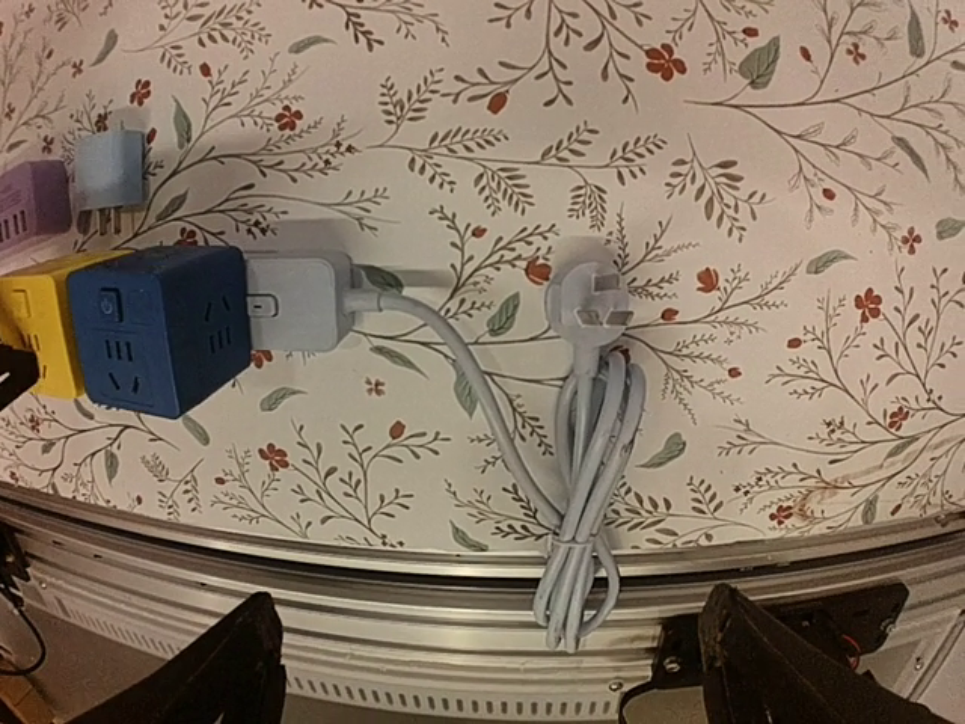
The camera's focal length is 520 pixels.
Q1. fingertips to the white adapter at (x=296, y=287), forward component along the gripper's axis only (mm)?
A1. 148 mm

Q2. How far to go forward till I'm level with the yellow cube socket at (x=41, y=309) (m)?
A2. 0.102 m

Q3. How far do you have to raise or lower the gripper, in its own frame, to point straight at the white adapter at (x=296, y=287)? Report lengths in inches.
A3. up: 1.0 in

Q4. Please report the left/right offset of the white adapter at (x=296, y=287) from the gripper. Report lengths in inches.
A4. left: 3.3 in

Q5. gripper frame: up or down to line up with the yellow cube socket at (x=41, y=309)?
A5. up

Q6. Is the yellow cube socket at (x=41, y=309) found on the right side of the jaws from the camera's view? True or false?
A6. false

